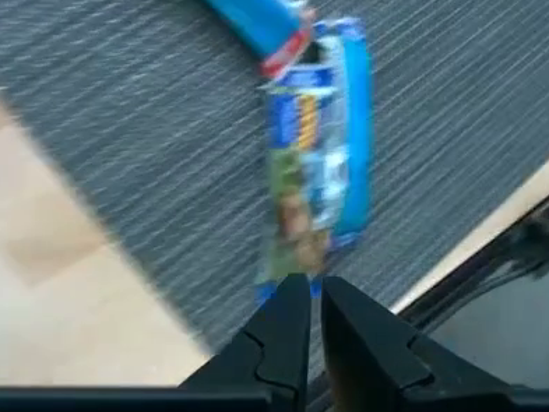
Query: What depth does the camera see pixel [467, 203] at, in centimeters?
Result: It's 32.6 centimeters away.
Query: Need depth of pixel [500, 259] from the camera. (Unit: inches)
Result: Maybe 13.1 inches.
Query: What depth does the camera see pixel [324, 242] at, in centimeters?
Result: I'd estimate 28.1 centimeters.
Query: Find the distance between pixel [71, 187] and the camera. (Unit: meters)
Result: Somewhere near 0.236 meters.
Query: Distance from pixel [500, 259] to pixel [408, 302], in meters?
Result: Around 0.082 meters.
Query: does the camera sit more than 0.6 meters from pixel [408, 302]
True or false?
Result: False
